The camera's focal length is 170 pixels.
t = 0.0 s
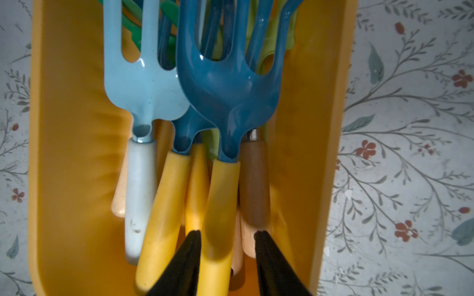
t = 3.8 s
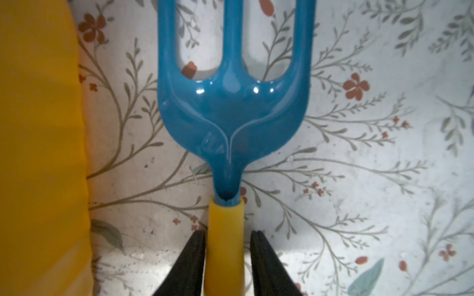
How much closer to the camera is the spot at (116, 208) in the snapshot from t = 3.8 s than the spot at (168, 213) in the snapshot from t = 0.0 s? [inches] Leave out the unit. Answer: 1.0
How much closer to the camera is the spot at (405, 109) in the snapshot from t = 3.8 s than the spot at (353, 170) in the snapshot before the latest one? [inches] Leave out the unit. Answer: 1.9
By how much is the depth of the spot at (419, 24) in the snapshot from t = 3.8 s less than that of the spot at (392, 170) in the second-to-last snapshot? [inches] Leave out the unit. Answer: 2.1
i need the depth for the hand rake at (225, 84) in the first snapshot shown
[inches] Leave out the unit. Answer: 3.9
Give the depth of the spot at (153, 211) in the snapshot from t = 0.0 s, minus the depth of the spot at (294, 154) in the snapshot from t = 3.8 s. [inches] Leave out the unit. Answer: 0.9
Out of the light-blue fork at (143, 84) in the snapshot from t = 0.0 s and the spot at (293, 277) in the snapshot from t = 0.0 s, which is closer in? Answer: spot at (293, 277) in the snapshot from t = 0.0 s
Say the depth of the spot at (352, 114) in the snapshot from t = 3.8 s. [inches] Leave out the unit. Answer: 3.8
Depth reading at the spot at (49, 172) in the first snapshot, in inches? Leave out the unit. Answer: 4.1
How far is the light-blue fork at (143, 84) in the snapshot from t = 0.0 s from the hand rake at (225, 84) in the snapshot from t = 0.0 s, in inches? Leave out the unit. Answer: 2.1
